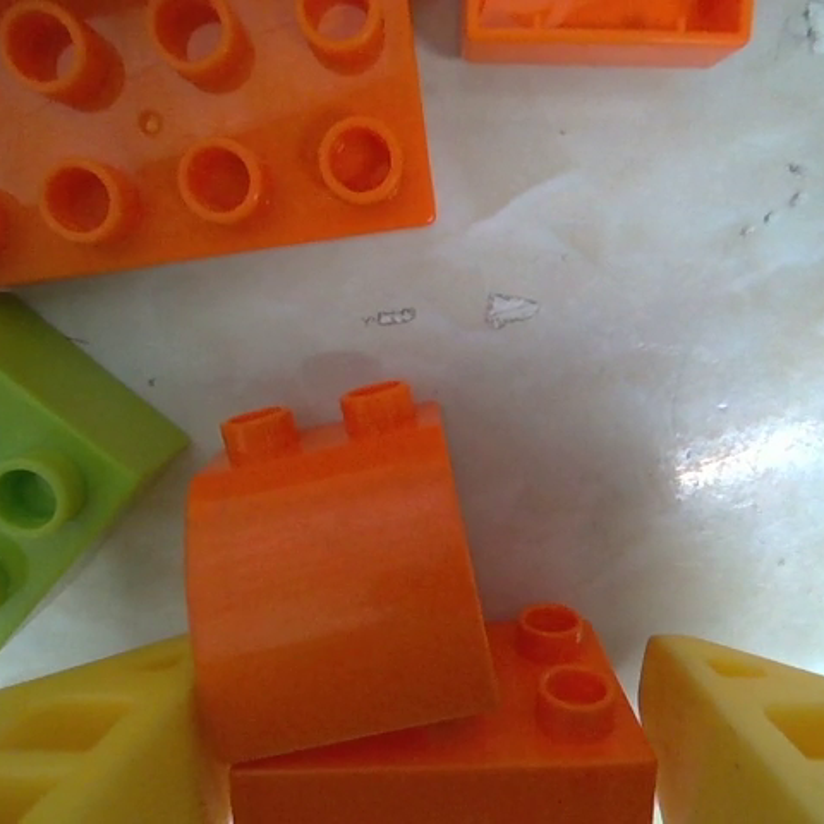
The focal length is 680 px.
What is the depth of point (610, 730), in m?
0.08
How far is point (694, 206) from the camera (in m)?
0.09
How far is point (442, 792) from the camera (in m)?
0.07
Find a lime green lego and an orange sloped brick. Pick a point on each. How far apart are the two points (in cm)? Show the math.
Lime green lego: pixel (30, 447), depth ≈ 7.7 cm
Orange sloped brick: pixel (339, 630), depth ≈ 7.2 cm
Gap in the image plane ≈ 4.1 cm
Depth gap = 7.7 − 7.2 = 0.5 cm
Straight-line distance = √(gap in the image plane² + depth gap²) = √(4.1² + 0.5²) = 4.1 cm
